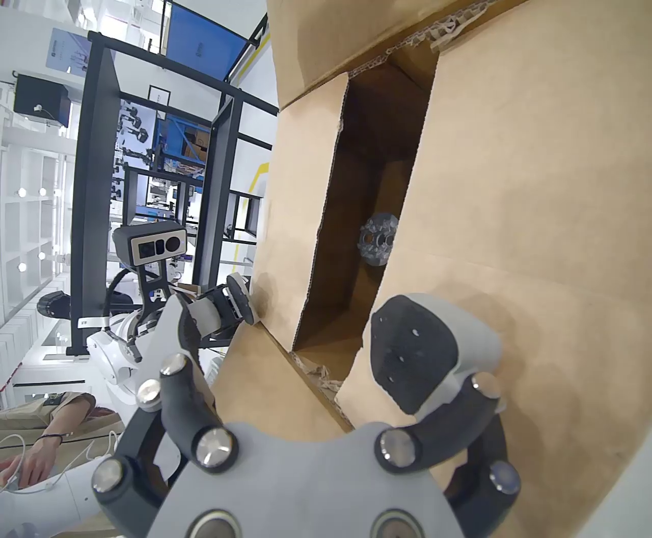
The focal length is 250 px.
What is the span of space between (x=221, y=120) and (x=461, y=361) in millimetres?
963

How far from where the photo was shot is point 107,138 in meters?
0.643

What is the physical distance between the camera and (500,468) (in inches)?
2.46

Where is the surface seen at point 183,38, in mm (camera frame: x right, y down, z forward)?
(-1344, -2247, 2164)

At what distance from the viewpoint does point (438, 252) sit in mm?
114

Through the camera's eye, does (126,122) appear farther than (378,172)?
Yes

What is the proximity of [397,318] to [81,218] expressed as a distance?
76.5 centimetres

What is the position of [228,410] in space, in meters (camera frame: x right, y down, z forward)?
(-0.097, 0.145, 0.254)

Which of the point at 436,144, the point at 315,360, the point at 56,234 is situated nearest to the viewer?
the point at 436,144

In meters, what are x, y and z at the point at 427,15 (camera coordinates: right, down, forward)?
(0.052, -0.126, 0.109)

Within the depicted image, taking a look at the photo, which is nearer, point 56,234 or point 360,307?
point 360,307

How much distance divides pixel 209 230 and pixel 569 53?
89.7 cm

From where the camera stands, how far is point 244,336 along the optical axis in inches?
11.20

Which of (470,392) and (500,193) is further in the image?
(500,193)

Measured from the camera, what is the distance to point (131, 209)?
137.8 cm

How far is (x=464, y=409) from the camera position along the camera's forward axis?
0.064 meters

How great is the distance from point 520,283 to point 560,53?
0.278ft

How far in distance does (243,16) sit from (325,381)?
118.00 inches

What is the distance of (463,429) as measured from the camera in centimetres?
6.2

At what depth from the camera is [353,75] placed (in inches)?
6.67

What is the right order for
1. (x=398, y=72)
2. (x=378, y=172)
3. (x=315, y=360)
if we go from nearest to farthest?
1. (x=398, y=72)
2. (x=315, y=360)
3. (x=378, y=172)

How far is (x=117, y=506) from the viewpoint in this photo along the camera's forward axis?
5.2 cm

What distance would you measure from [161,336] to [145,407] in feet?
0.104
